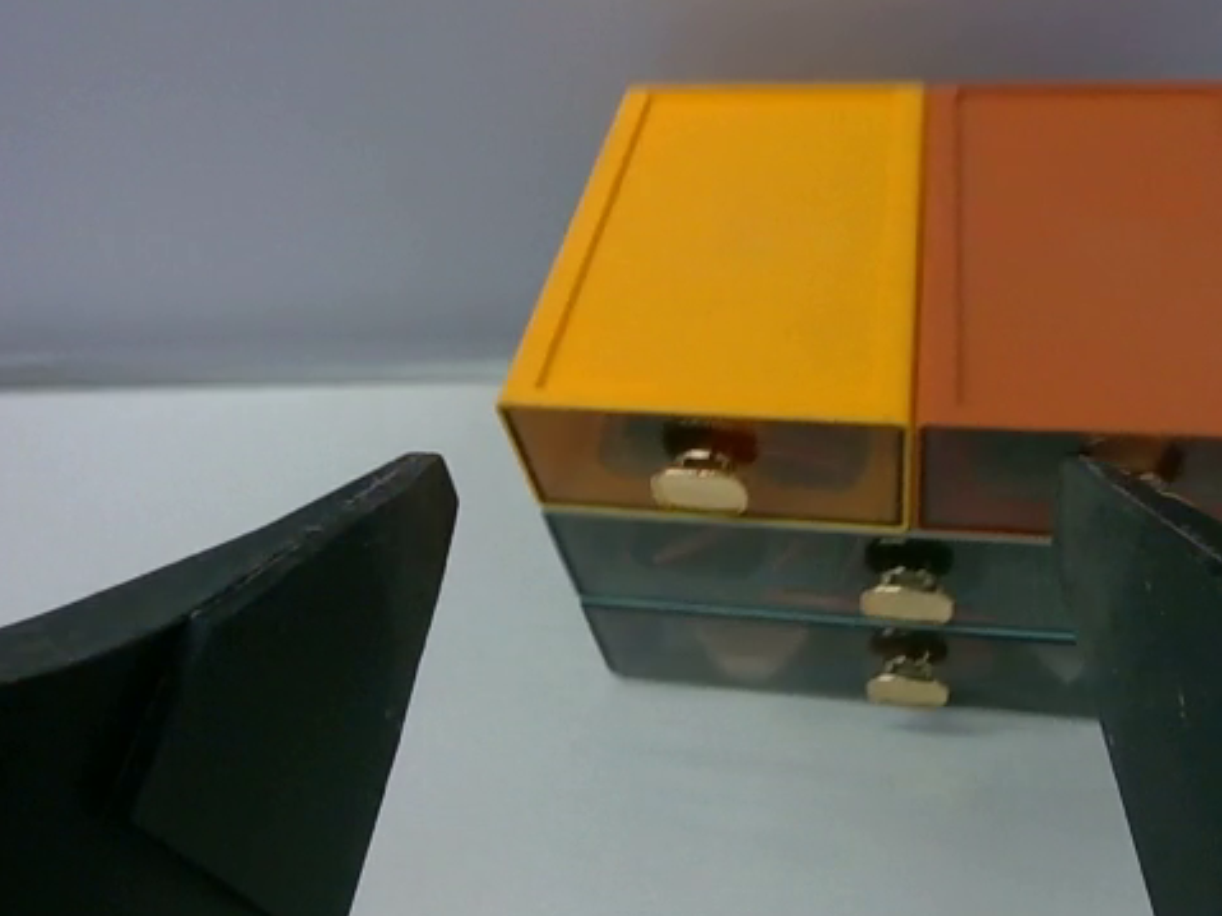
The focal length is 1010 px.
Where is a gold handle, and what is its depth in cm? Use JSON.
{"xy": [909, 685], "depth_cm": 49.5}
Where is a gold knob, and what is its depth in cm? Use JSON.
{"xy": [909, 595], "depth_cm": 43.9}
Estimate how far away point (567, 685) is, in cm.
57.4
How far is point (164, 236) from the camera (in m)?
0.694
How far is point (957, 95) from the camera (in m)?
0.545
